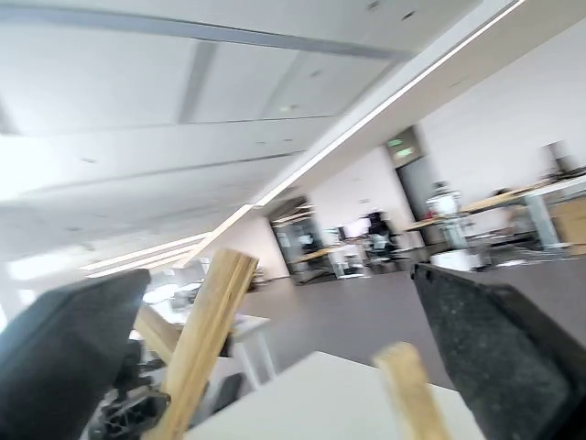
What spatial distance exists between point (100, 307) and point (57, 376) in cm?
1.7

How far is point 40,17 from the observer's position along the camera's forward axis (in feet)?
4.08

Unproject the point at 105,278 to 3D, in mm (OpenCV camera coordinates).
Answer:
(-46, 8, 71)

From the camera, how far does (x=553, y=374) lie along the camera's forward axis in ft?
0.16

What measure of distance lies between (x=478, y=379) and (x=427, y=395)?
20.9cm

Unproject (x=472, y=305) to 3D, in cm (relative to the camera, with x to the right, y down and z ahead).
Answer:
(4.5, 1.5, 6.8)

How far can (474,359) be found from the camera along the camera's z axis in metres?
0.07

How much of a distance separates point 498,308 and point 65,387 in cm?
9.2

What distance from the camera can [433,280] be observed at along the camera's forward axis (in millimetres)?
82

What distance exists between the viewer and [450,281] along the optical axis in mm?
75

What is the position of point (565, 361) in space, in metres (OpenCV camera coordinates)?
(0.049, 0.021, 0.048)

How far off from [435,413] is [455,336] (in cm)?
21.4

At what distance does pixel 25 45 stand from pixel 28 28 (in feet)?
0.34

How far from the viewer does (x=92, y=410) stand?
0.06 meters

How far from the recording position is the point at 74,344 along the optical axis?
0.06 metres

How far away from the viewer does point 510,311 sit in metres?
0.06

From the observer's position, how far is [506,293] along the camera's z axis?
6.3cm
